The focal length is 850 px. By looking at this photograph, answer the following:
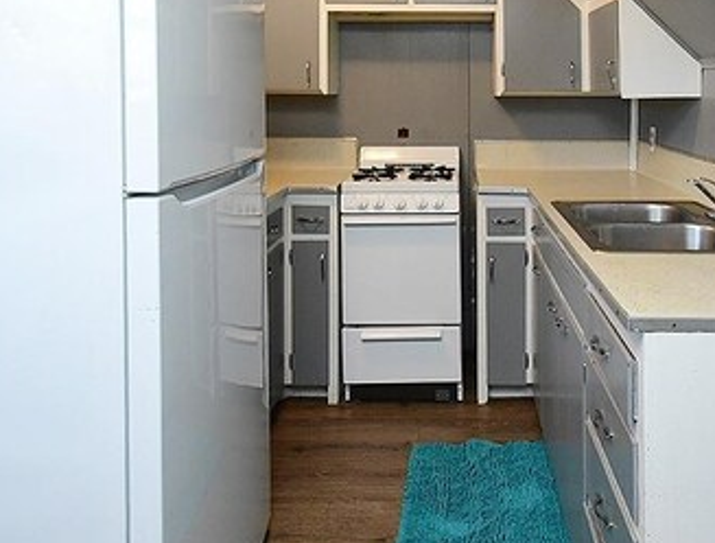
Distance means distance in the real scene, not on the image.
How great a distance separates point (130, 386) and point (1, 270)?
1.06 ft

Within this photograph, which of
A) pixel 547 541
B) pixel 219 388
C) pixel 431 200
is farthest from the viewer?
pixel 431 200

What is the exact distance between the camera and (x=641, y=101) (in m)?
4.00

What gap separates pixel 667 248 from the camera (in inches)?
106

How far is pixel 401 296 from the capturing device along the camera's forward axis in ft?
12.3

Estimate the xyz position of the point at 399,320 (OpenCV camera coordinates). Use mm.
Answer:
(190, 211, 3758)

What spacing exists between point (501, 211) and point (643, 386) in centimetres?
228

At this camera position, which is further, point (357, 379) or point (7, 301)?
point (357, 379)

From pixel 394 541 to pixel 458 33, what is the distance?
8.44 feet

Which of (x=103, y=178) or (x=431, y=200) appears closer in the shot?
(x=103, y=178)

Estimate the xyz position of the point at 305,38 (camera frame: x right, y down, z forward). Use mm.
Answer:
(-239, -1075, 3879)

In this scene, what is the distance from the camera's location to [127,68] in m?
1.62

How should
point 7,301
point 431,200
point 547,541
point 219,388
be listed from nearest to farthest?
point 7,301, point 219,388, point 547,541, point 431,200

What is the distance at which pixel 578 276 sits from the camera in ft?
7.11

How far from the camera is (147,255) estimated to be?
66.1 inches

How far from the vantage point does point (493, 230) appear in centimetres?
369

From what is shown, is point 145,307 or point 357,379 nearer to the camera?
point 145,307

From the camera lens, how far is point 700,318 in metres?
1.43

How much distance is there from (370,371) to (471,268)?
0.83 metres

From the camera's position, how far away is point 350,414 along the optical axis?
3.71 metres

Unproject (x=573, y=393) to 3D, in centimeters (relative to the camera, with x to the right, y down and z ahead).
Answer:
(59, 33, 228)

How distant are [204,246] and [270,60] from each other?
2180mm

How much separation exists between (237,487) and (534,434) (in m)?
1.54
